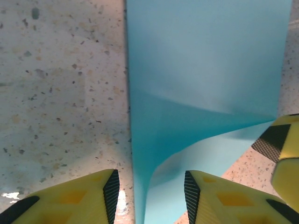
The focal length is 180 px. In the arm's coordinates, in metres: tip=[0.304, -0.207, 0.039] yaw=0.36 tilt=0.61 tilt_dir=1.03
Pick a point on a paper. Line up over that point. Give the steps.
Paper: at (201, 70)
Going straight down, the gripper lands at: (130, 160)
Error right in the image: about 0.054 m
Error up in the image: about 0.060 m
Image right, in the arm's axes = (cos(yaw), sin(yaw)) = (cos(0.36), sin(0.36)) = (0.936, 0.352)
Image up, in the arm's axes = (-sin(yaw), cos(yaw)) = (-0.352, 0.936)
Move = error right * image right + error up * image up = 0.054 * (0.936, 0.352) + 0.060 * (-0.352, 0.936) = (0.029, 0.075) m
Target = tip + move = (0.304, -0.207) + (0.029, 0.075) = (0.333, -0.132) m
Distance to move = sqrt(0.029^2 + 0.075^2) = 0.080 m
Lined up already (within 0.02 m)? 0.080 >= 0.02, so no
